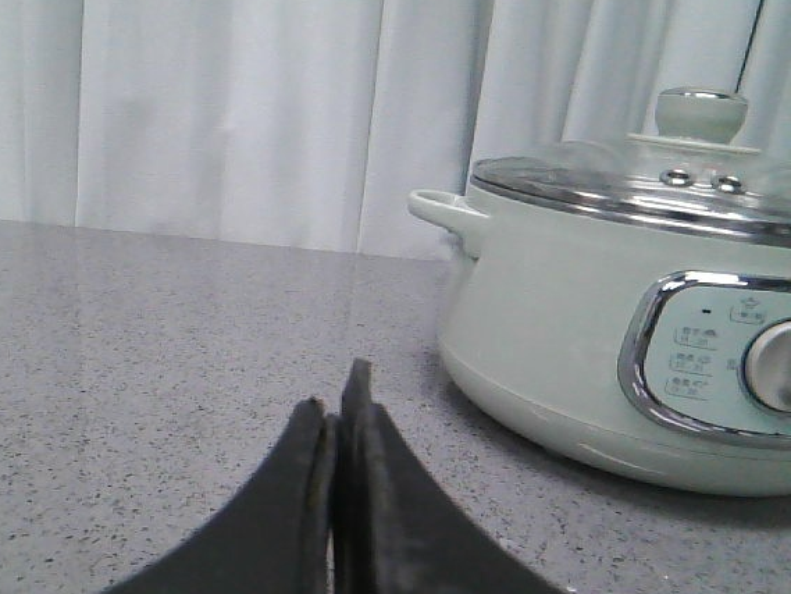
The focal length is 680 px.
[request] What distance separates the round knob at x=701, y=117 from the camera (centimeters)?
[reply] I'd estimate 36.9 centimeters.
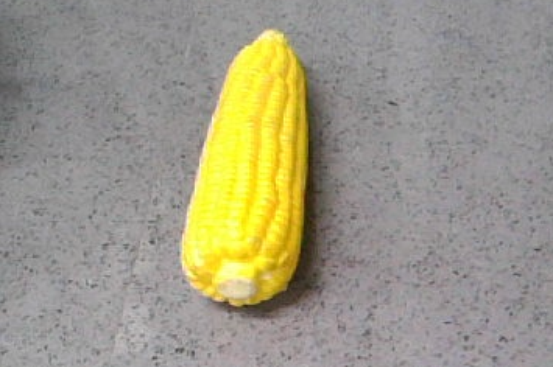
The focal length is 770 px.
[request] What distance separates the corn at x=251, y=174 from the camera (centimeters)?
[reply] I'd estimate 33.0 centimeters.
